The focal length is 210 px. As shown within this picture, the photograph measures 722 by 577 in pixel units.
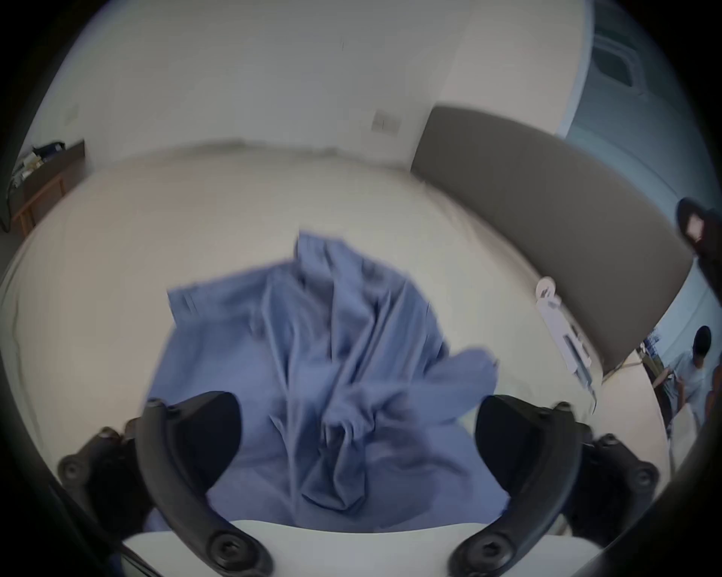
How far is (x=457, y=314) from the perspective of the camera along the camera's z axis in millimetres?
329

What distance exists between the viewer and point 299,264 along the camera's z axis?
29.7 centimetres

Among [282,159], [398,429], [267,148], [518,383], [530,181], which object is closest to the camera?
[398,429]

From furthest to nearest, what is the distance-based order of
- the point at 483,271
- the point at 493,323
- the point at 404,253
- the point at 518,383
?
the point at 483,271, the point at 404,253, the point at 493,323, the point at 518,383

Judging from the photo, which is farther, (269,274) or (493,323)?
(493,323)

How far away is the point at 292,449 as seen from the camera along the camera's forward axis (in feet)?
0.440

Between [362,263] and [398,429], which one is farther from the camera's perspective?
[362,263]

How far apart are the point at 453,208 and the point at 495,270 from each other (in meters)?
0.466

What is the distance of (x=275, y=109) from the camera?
80.3 centimetres

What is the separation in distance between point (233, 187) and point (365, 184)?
0.463m

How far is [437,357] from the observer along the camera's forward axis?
0.245m

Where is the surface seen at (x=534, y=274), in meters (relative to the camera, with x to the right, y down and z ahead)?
(0.613, -0.055, 0.600)

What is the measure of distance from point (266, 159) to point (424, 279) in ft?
2.672

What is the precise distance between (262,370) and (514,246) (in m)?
0.884

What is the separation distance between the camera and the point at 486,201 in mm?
778

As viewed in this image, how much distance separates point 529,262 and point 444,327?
61.6cm

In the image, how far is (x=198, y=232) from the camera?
0.980ft

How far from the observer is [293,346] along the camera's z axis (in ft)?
0.687

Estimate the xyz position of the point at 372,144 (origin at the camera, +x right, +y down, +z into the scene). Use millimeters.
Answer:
(67, -890, 1111)

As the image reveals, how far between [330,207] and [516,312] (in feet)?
1.624

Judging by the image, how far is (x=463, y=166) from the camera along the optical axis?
2.833 feet

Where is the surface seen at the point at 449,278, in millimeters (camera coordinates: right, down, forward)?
(176, -23, 402)

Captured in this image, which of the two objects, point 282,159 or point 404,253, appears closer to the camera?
point 404,253
